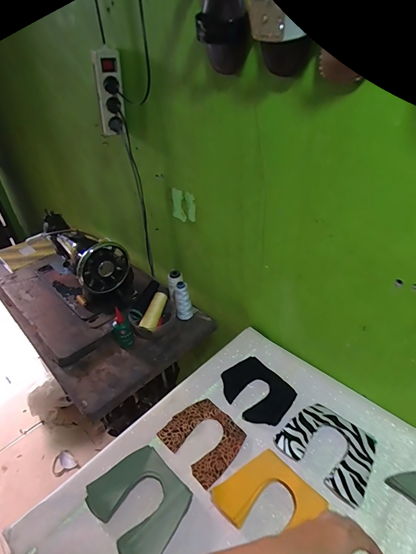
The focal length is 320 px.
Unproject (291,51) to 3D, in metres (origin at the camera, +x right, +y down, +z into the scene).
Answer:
(0.119, -0.322, 0.459)

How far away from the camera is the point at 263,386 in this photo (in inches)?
27.54

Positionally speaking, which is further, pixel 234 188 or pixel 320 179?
pixel 234 188

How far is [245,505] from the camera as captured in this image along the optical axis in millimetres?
511

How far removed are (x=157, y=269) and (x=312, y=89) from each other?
0.753m

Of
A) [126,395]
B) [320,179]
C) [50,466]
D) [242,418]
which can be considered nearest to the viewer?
[320,179]

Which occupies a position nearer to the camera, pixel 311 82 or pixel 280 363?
pixel 311 82

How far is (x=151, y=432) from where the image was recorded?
63.0cm

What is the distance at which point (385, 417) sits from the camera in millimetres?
638

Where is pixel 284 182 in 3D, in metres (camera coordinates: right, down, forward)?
(0.140, -0.171, 0.586)

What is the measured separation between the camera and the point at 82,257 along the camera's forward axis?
782 mm

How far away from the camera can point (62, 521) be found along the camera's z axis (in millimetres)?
529

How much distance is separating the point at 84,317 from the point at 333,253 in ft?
2.239

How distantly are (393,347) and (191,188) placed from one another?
0.551 m

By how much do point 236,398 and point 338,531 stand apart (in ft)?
1.136

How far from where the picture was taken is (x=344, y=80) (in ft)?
1.408

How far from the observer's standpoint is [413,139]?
1.311 ft

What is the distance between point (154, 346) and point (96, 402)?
19.7cm

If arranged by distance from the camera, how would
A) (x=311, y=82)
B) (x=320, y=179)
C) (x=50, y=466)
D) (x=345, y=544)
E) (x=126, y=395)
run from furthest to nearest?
(x=50, y=466)
(x=126, y=395)
(x=320, y=179)
(x=311, y=82)
(x=345, y=544)

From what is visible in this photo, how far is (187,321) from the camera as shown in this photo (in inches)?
35.34

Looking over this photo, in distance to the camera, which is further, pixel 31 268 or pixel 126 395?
pixel 31 268

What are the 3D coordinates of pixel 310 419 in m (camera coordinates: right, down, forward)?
(0.197, 0.275, 0.622)

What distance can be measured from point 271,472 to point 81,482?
1.093 feet
